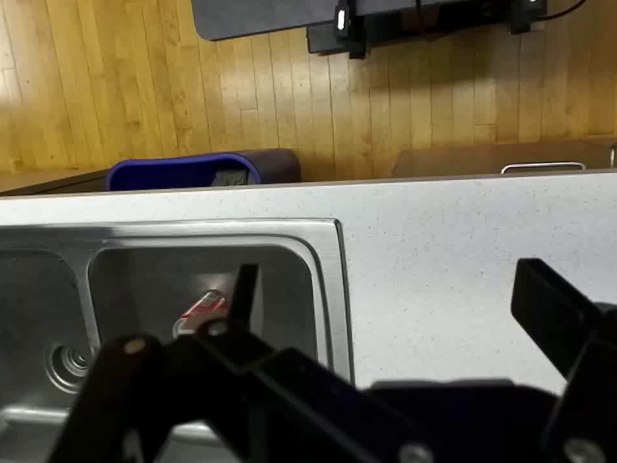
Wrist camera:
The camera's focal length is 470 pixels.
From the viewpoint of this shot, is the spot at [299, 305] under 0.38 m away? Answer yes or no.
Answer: no
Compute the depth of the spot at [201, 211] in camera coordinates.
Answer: I'd say 0.64 m.
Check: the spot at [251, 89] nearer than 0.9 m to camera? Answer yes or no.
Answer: no
